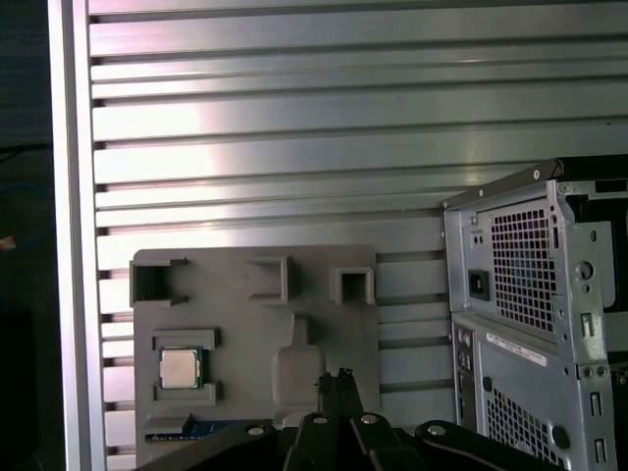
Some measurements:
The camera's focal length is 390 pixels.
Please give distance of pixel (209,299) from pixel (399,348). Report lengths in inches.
Approx. 7.1 in
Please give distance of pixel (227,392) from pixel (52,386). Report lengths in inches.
Approx. 45.6 in
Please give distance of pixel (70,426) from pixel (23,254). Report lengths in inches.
Approx. 43.8 in
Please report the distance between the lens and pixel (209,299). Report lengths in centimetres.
Approx. 34.8 cm
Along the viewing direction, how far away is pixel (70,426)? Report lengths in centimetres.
Approx. 34.8 cm
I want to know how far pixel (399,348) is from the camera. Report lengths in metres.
Approx. 0.357 m
